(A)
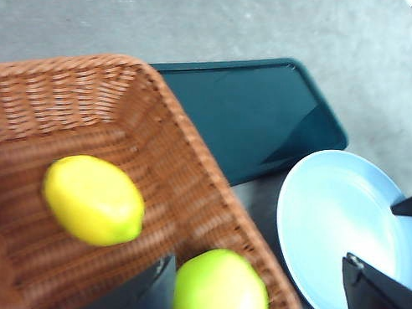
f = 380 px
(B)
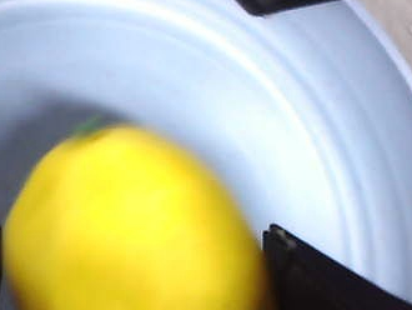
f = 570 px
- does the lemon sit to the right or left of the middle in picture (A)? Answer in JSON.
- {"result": "left"}
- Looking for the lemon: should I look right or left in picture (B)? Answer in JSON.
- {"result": "left"}
